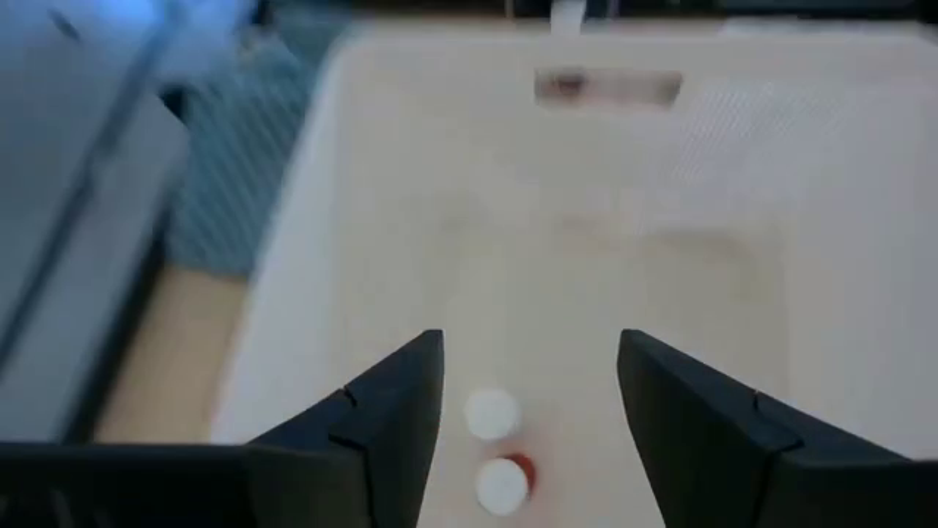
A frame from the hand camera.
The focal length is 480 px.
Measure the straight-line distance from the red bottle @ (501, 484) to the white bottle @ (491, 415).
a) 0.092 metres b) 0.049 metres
b) 0.049 metres

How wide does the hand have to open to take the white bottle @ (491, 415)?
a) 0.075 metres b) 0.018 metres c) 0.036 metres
c) 0.036 metres

